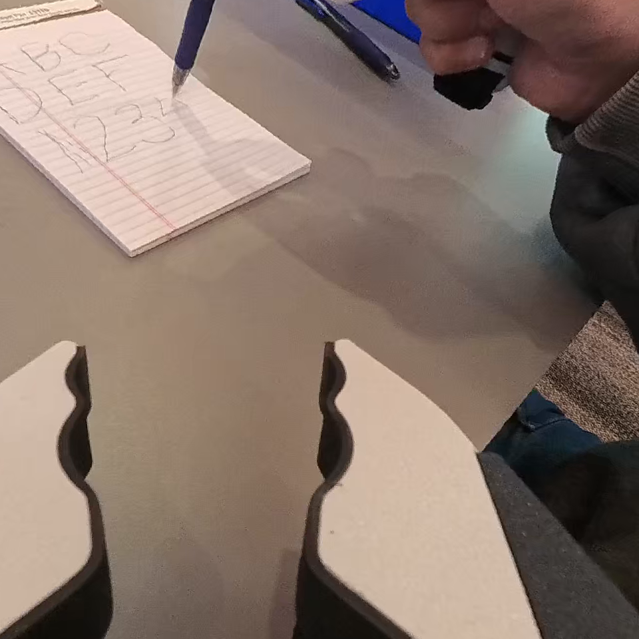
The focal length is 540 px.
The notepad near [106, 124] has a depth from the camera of 28.5cm.
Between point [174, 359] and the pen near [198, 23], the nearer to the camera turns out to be point [174, 359].
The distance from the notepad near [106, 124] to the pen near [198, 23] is 6.8cm.
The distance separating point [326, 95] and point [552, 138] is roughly 14.9cm.
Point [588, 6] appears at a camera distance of 24.4cm.
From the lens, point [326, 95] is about 38.1cm away.
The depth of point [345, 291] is 26.4cm.
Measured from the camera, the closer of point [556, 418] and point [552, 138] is point [552, 138].
